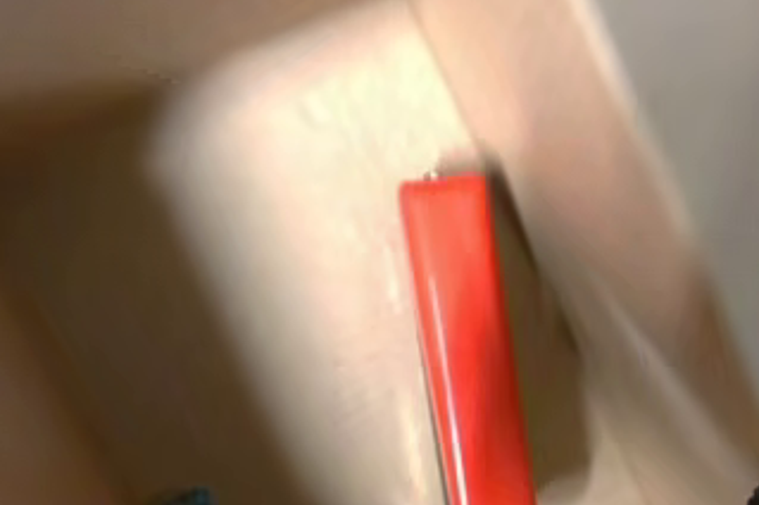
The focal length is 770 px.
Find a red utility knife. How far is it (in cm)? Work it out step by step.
Position in the image: (446, 203)
Edges: (429, 391), (514, 379)
Size in the image = √((514 − 429)² + (391 − 379)²) = 86 px
Actual size ≈ 2.0 cm
Distance from the camera = focal length × actual size ÷ size in the image = 770 × 2.0 ÷ 86 = 17.9 cm
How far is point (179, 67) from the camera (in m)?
0.19
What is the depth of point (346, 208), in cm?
20.9
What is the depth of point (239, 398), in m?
0.21
